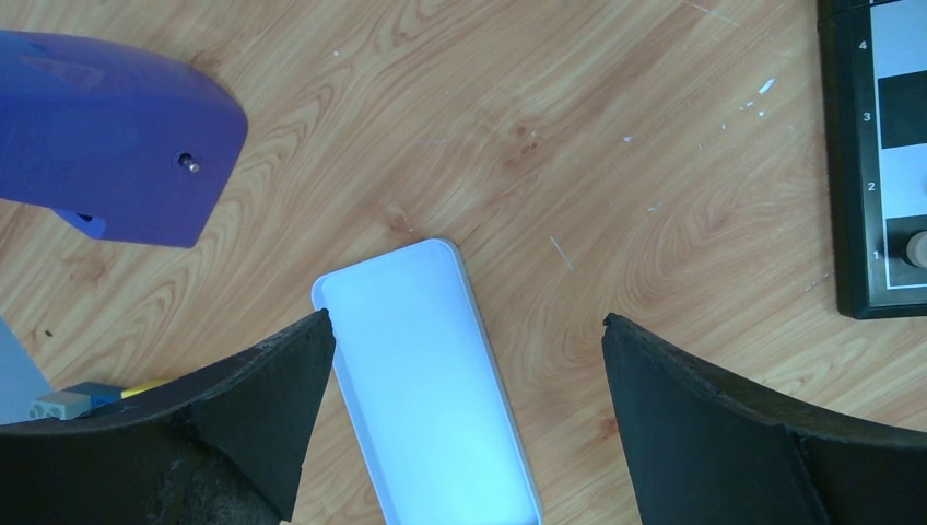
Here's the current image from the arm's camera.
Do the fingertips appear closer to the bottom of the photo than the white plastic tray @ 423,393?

No.

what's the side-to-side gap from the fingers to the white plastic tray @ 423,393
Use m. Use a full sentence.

The arm's lateral step to align the jaws with the white plastic tray @ 423,393 is 0.029 m to the left.

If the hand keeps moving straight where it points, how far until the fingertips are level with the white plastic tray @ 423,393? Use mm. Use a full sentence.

Ignoring sideways offset, the white plastic tray @ 423,393 is ahead of the fingertips along the gripper's axis by 45 mm.

